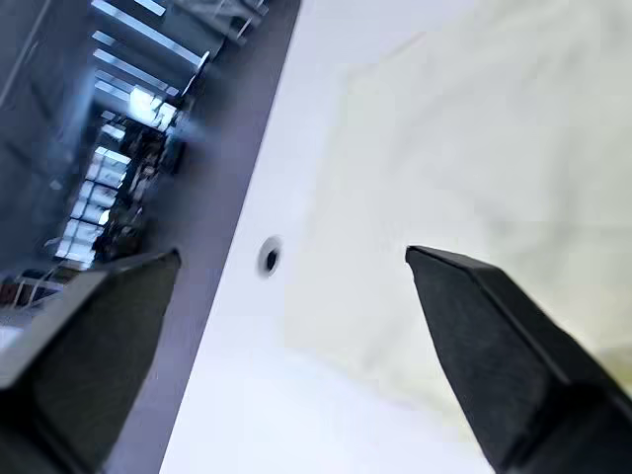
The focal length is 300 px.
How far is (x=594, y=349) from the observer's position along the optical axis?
13.9 centimetres

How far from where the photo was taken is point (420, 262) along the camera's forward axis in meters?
0.091

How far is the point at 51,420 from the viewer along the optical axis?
0.163 ft

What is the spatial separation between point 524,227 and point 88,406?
0.211m

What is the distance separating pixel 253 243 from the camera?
462 millimetres

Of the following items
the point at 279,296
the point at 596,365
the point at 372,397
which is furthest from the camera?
the point at 279,296

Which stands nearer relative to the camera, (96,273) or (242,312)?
(96,273)

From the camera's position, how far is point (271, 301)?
1.226 ft

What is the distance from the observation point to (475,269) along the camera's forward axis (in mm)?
69

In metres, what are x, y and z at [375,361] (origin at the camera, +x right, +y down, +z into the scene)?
(0.047, 0.086, 0.230)

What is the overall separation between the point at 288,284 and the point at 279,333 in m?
0.056

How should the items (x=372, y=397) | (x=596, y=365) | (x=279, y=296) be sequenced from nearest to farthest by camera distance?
1. (x=596, y=365)
2. (x=372, y=397)
3. (x=279, y=296)

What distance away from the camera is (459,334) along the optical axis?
7.3cm

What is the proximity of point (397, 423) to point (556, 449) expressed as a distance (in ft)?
0.569

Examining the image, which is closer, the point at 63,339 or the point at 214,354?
the point at 63,339

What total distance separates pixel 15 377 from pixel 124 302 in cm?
2.5

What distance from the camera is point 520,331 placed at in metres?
0.055

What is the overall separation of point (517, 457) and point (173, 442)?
543 mm

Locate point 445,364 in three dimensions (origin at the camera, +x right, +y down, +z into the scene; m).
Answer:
(0.035, 0.031, 0.080)

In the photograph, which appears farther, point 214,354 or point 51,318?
point 214,354

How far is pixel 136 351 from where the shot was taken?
73 mm

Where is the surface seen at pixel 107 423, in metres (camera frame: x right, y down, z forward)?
(-0.043, 0.036, 0.062)

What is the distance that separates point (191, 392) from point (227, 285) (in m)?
0.174
